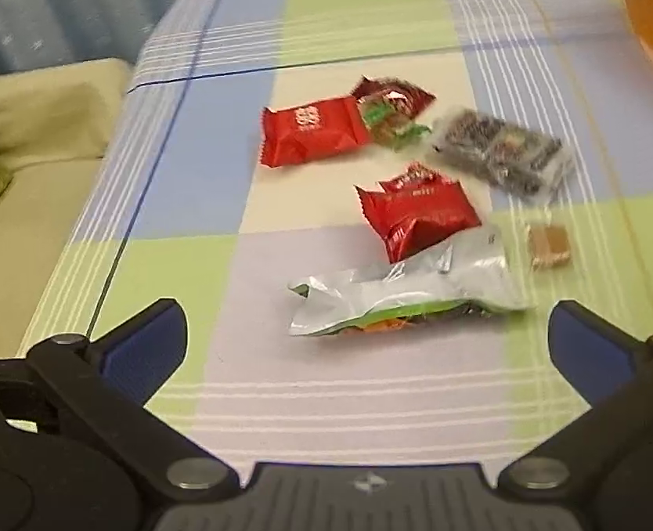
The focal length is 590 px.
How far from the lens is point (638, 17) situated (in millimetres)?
372

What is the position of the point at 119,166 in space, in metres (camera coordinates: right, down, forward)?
(-0.151, -0.067, 0.402)

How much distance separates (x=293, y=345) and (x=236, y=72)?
261 mm

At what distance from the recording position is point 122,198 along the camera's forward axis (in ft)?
1.247

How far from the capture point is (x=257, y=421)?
265 millimetres

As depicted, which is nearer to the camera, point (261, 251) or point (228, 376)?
point (228, 376)

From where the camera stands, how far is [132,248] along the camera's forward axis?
34.8cm

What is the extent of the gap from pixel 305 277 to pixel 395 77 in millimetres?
188

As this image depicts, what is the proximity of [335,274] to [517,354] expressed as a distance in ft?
0.313

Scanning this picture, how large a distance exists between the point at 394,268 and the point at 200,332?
0.107 meters

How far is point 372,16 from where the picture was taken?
0.472m

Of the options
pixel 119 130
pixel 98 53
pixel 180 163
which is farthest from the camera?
pixel 98 53

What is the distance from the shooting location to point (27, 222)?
0.902 meters

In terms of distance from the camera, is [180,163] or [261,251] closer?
[261,251]

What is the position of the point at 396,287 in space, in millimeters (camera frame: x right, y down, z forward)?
(32, 11, 270)

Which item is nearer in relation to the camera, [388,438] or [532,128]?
[388,438]

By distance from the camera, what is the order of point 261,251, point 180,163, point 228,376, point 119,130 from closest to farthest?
point 228,376 → point 261,251 → point 180,163 → point 119,130

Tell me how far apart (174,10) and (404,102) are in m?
0.312

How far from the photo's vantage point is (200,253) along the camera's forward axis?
0.337m

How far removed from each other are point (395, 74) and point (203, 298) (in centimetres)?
22.2

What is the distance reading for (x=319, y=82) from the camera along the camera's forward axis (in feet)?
1.389

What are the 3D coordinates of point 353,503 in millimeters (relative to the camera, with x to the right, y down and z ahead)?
(3, 27, 61)

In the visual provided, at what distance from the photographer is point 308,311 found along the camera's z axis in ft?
0.905
